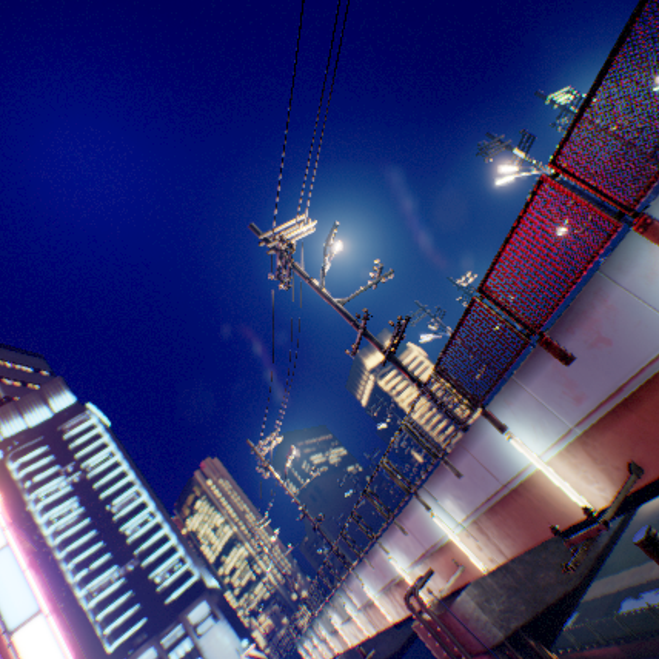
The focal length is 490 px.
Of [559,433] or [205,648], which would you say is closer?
[559,433]

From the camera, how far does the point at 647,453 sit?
7.57m

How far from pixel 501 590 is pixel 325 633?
23.2 meters

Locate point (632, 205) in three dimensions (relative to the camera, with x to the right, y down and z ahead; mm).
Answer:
(3581, -1481, 5744)

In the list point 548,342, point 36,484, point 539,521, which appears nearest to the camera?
point 548,342

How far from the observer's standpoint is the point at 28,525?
229 ft

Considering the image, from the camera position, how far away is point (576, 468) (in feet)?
29.0

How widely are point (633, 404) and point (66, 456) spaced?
83.6m

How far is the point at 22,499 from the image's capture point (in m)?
71.7

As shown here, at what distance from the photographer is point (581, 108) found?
5.59 meters

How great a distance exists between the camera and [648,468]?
25.2 ft

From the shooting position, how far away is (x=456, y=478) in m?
11.9

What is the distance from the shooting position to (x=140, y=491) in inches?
2933

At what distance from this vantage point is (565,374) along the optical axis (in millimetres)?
7912

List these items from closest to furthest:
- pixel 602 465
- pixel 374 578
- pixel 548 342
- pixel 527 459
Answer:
pixel 548 342, pixel 602 465, pixel 527 459, pixel 374 578

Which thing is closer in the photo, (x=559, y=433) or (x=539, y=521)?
(x=559, y=433)

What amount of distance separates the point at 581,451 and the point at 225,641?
70441mm

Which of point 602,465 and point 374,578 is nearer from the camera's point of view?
point 602,465

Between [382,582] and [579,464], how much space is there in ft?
44.3

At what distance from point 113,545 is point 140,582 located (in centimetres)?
645

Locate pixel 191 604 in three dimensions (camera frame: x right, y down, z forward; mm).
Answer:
(-18127, 35992, 67265)

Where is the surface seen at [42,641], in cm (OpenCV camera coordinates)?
(-1174, 1268, 2097)

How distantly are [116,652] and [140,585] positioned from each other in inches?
288
